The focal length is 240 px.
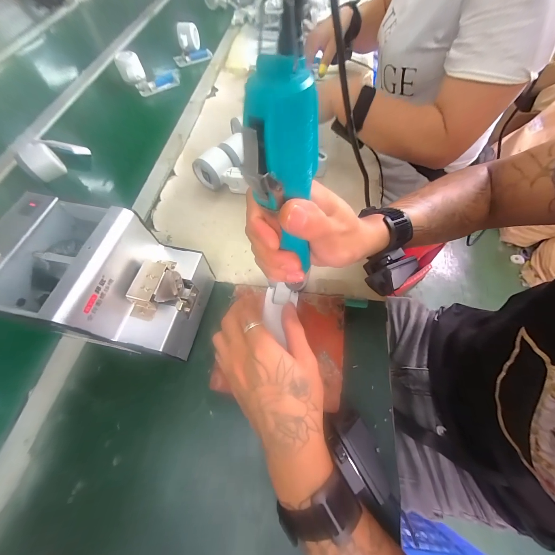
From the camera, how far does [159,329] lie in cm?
25.5

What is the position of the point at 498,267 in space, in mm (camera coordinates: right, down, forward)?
(1031, -46, 1111)

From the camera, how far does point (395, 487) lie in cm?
24.7

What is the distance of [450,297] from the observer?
111.4cm

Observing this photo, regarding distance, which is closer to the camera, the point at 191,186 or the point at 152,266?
the point at 152,266

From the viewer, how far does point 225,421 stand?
28.3cm

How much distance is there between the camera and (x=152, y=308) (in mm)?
260

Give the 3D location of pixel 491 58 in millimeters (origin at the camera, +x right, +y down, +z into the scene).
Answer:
(269, -275, 298)

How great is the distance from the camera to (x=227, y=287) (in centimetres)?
35.8

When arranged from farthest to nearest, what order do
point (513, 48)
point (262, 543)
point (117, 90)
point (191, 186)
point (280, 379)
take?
point (117, 90) > point (191, 186) > point (513, 48) > point (262, 543) > point (280, 379)

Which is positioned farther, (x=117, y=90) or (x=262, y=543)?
(x=117, y=90)

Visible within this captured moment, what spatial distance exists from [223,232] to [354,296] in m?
0.238

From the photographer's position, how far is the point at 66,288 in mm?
204

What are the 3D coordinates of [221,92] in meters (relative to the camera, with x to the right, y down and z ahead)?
(-0.140, -0.463, 0.594)

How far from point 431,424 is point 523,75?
1.626 ft

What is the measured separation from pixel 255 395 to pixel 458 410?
1.122 feet

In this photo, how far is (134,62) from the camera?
0.592 meters

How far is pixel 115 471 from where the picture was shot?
26.3 centimetres

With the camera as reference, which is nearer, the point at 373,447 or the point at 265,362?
the point at 265,362

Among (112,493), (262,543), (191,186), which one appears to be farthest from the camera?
(191,186)

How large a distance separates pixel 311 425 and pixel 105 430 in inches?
9.64

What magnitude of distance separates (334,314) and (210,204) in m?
0.304
